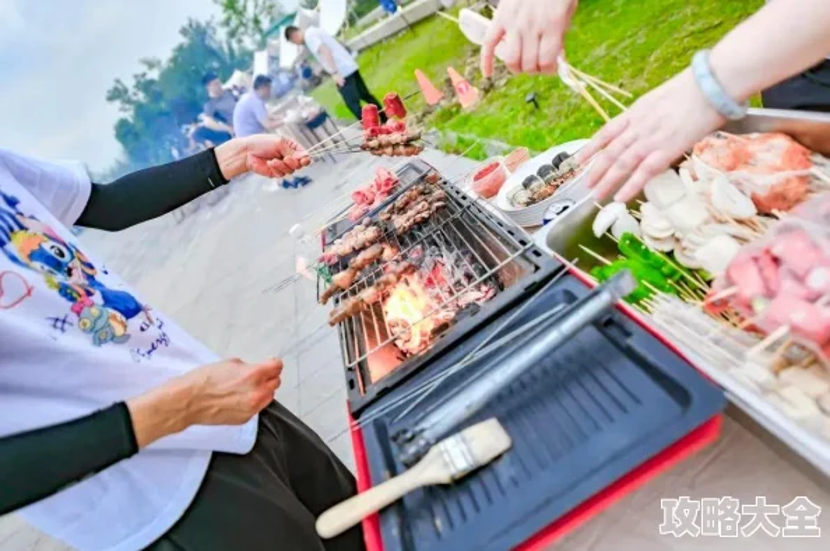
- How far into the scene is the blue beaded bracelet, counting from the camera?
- 56.0 centimetres
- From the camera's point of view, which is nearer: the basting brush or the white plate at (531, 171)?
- the basting brush
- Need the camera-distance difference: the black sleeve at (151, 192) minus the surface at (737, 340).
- 35.6 centimetres
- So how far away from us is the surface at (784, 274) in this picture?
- 57.6 centimetres
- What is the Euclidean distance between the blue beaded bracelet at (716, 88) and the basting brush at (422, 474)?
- 44.0 centimetres
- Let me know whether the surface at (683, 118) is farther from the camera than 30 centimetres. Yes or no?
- yes
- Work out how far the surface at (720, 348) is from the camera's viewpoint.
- 61.1 centimetres
